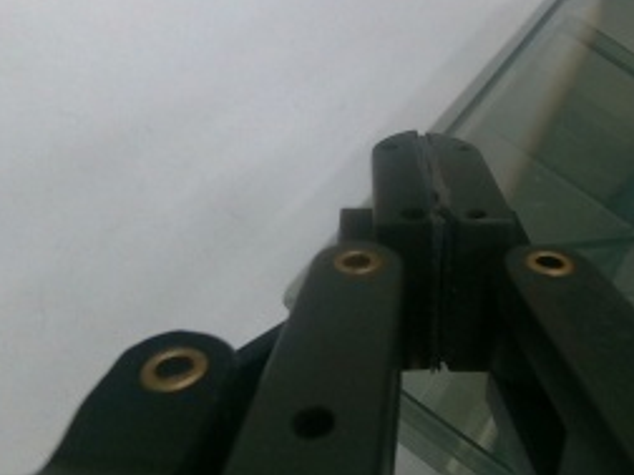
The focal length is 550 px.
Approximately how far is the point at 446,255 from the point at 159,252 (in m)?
0.130

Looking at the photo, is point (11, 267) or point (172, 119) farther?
point (172, 119)

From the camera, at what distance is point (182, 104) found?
0.229 metres

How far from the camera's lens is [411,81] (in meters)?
0.256

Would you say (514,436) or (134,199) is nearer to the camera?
(514,436)

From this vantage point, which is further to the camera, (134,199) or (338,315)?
(134,199)

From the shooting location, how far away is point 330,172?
0.222 metres

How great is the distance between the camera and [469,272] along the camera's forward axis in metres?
0.086

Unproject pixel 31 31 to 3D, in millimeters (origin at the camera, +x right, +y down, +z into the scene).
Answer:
(-115, -84, 236)

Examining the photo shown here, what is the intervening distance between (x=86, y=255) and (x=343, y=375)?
15.3 cm

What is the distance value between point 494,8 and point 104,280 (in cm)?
24.6

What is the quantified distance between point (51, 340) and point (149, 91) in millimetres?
106

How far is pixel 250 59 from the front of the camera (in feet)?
0.810

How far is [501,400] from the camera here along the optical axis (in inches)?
3.14

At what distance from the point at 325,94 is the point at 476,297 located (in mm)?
173

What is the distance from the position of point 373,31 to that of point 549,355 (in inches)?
9.33

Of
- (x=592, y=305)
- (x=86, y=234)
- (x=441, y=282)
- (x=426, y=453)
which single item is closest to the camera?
(x=592, y=305)

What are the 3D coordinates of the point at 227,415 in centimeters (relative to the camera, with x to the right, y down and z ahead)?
(-1.0, 2.0, 6.4)

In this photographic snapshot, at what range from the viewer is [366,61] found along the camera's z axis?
257mm

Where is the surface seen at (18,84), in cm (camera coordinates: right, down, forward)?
(-11.3, -5.9, 22.2)

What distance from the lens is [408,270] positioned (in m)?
0.089

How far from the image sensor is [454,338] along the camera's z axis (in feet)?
0.294

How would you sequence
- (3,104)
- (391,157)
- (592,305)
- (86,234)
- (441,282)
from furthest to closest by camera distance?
(3,104)
(86,234)
(391,157)
(441,282)
(592,305)
